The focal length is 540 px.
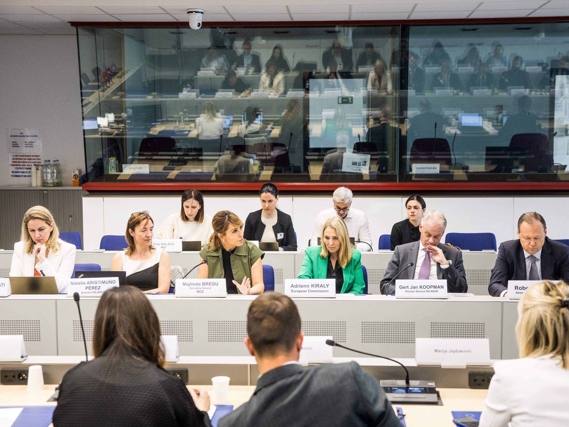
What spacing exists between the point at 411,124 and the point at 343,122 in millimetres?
844

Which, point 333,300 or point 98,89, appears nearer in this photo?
point 333,300

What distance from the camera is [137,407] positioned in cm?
156

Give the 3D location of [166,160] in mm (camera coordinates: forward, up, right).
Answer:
(6894, 669, -1481)

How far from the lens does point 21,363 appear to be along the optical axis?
2473 millimetres

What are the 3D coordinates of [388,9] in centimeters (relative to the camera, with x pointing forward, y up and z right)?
(603, 227, 116)

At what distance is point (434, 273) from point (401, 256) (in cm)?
26

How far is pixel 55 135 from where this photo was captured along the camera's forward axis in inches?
298

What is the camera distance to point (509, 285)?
3007 mm

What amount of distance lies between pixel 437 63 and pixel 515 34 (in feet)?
3.30

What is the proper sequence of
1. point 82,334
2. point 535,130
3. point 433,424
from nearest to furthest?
point 433,424, point 82,334, point 535,130

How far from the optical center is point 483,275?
455 centimetres

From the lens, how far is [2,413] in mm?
2147

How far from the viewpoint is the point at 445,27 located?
6571mm

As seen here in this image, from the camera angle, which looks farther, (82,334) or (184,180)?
(184,180)

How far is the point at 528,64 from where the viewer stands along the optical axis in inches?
260

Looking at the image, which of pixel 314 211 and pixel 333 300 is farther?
pixel 314 211

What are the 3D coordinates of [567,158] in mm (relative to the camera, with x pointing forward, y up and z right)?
(6600, 674, 3477)

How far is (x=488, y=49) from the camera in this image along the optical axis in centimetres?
661

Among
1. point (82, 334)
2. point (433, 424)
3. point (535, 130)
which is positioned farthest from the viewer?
point (535, 130)

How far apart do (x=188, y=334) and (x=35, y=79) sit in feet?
19.3

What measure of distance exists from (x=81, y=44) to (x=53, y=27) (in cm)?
57

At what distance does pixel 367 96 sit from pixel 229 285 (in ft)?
12.1
